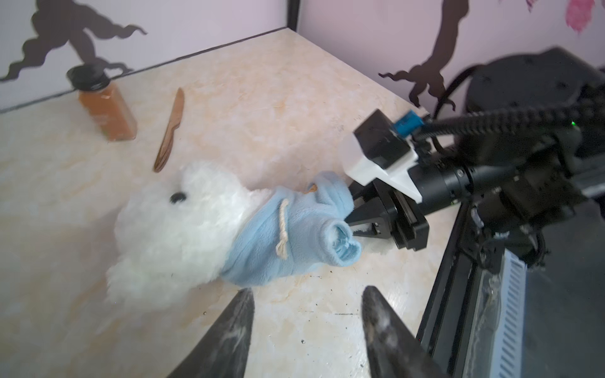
What's the difference between how far the spot at pixel [272, 96] is and how far the bear at [170, 229] is from the camera? No need to be exact.
About 34 cm
Does the shirt at [295, 229] lie farther from the camera than the spot at pixel [536, 249]? (Y/N)
N
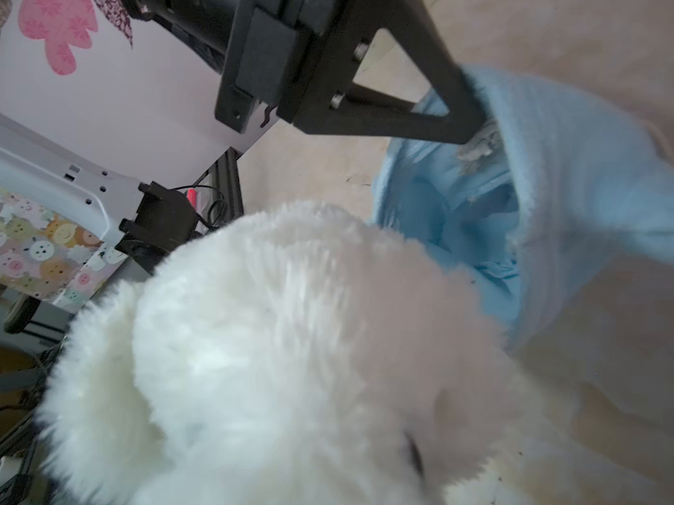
What's the difference between how far the spot at pixel [599, 424] is and how far the spot at pixel [371, 6] is from the camera? No need to be exact.
About 8 cm
Does the spot at pixel [552, 94] lie farther from the camera than the spot at pixel [638, 332]? (Y/N)
N
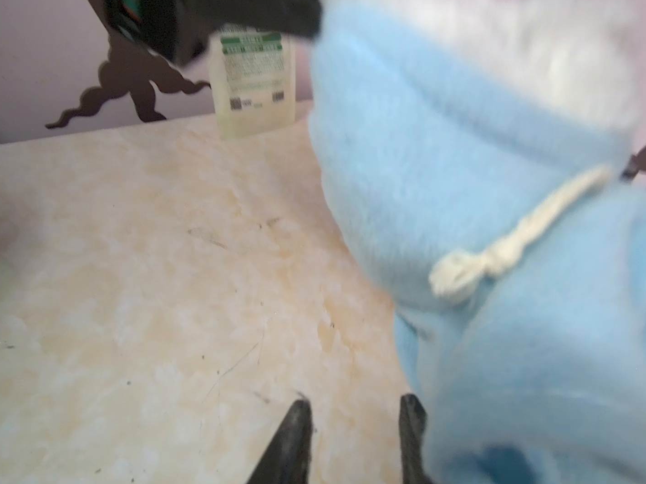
What's the difference between how far the spot at pixel [3, 317] is and how far the spot at pixel [435, 55] is from the camera? No need to be exact.
About 19 cm
Does the drawstring at [515, 235] lie farther from the camera than the spot at pixel [12, 365]? (Y/N)
N
